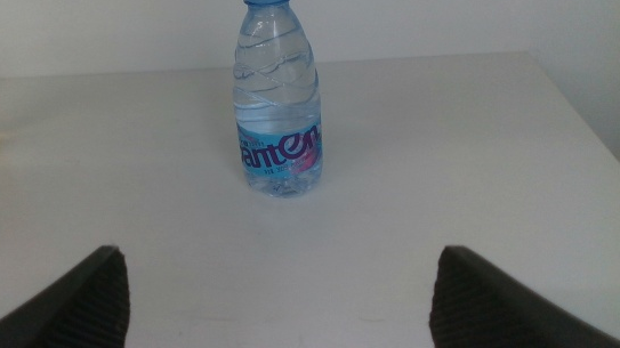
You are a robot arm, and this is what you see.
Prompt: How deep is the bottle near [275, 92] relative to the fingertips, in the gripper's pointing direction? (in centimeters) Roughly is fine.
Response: 25

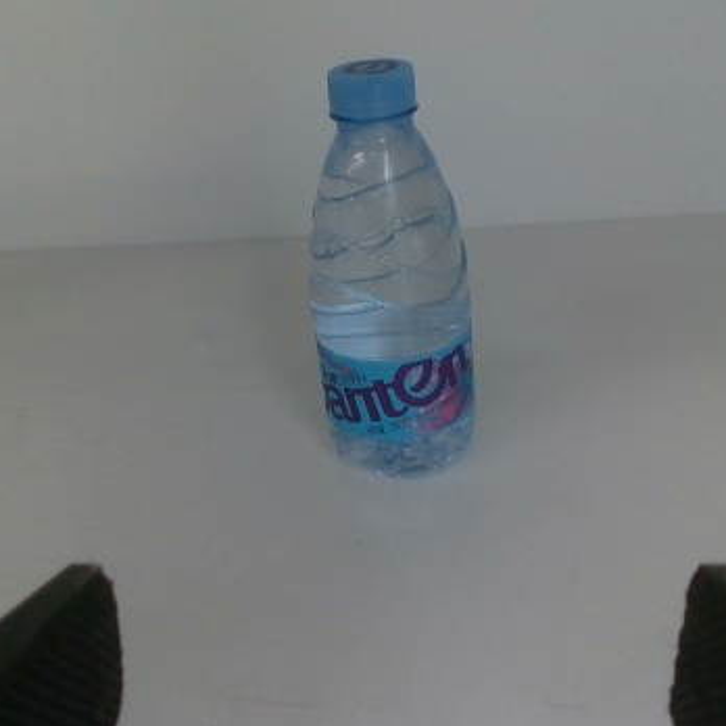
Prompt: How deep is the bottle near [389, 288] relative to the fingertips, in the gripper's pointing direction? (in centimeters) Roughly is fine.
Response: 24

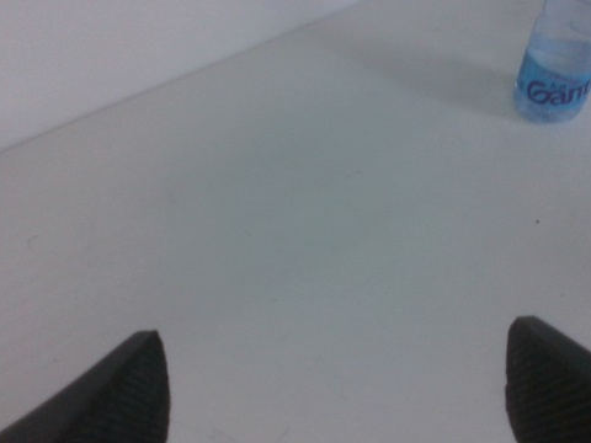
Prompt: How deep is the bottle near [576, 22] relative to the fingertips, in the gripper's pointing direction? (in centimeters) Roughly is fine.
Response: 37

